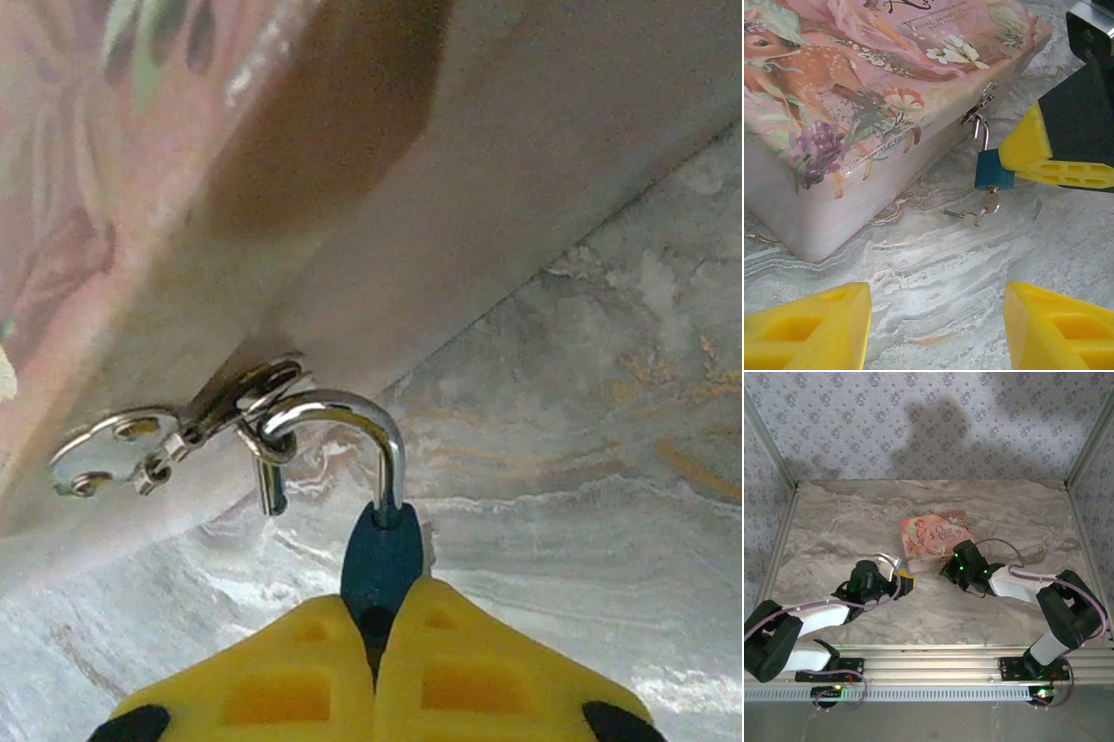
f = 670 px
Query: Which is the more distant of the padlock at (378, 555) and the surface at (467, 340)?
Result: The surface at (467, 340).
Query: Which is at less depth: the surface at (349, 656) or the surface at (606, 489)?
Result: The surface at (349, 656).
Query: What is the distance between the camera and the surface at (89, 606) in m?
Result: Around 0.282 meters.
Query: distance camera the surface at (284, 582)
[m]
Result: Around 0.186 meters.
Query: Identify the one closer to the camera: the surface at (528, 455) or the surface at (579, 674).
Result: The surface at (579, 674).
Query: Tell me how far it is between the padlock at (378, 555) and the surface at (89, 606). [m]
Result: Around 0.233 meters.
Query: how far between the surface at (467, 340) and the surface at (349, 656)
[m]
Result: Around 0.073 meters.
